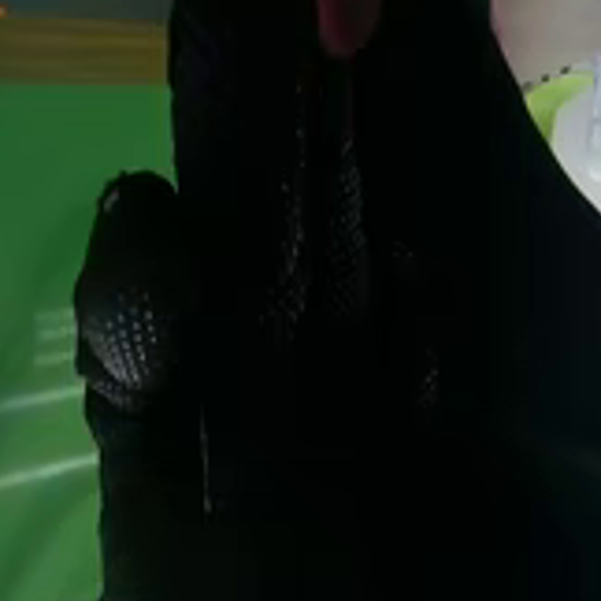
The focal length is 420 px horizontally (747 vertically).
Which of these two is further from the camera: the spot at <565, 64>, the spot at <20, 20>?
The spot at <565, 64>
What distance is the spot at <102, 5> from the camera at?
24.4cm
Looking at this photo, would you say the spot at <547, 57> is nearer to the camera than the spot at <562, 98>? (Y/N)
Y
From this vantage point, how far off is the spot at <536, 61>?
42.3cm
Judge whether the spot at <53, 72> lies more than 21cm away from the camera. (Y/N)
Y
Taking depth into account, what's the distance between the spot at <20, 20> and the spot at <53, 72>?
8.6cm
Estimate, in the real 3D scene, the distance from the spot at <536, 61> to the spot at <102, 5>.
40.6cm
